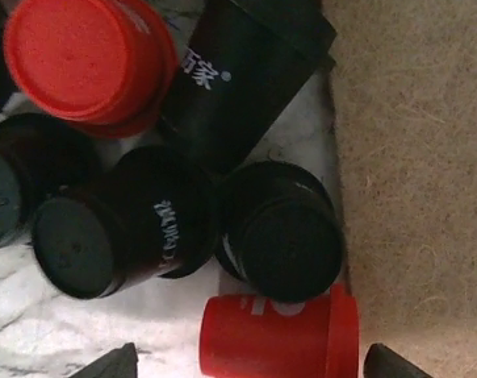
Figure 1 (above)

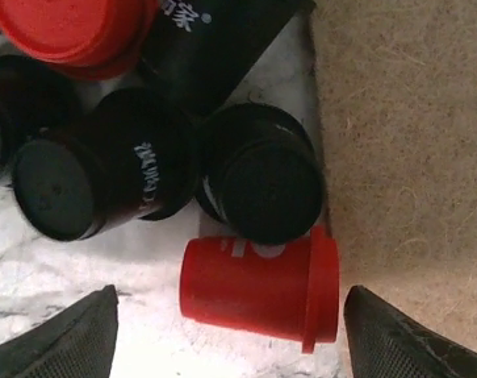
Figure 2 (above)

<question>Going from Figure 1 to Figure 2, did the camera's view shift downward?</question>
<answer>yes</answer>
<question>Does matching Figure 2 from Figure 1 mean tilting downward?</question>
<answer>yes</answer>
